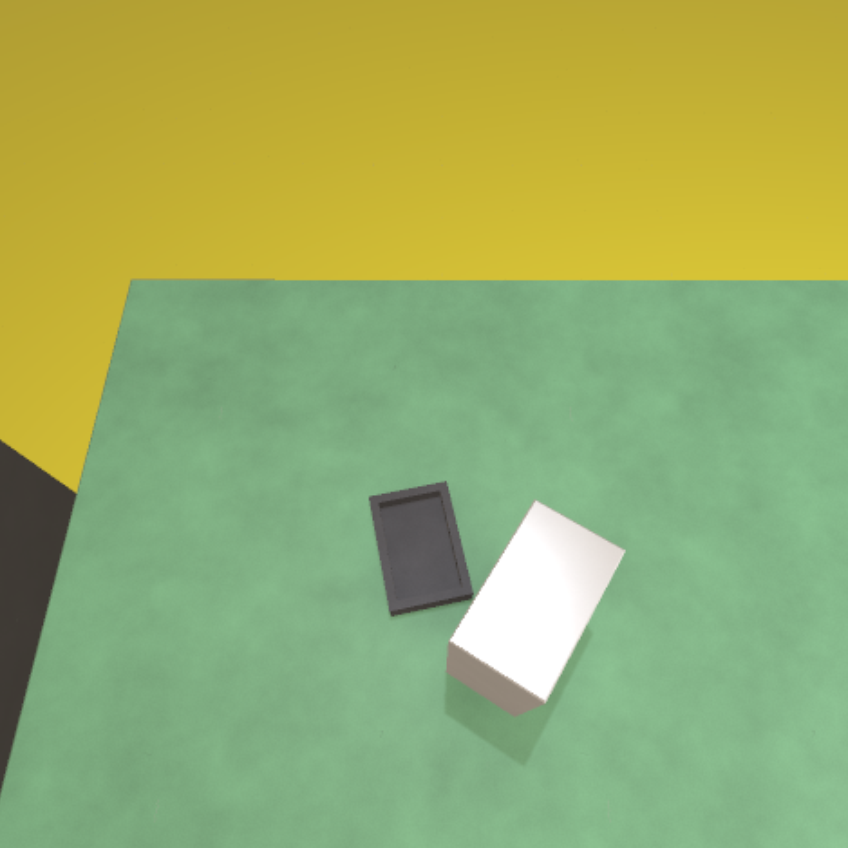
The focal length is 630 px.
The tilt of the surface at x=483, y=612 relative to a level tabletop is 0°.
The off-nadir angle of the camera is 28°.
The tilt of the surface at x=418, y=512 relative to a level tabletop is 0°.
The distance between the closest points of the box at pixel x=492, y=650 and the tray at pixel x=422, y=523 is 0.3 in.
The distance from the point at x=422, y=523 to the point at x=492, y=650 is 5.7 in.
